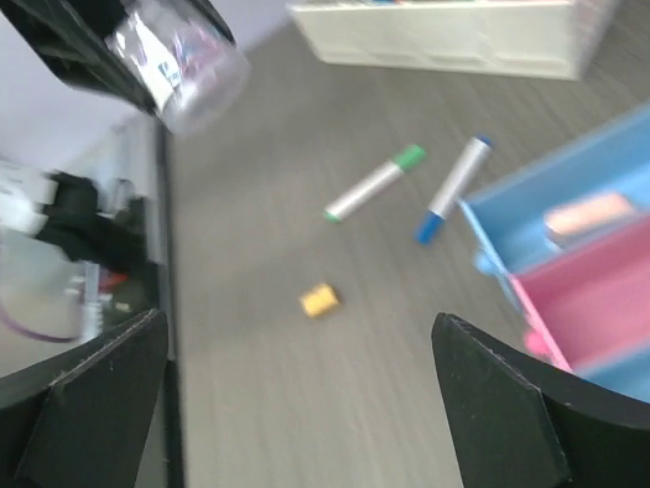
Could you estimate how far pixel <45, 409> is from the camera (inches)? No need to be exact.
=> 3 in
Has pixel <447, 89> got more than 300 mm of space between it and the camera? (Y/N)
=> Y
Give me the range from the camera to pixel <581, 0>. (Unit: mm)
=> 428 mm
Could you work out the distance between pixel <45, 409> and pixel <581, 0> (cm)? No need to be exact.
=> 50 cm
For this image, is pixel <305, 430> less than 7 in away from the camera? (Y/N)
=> N
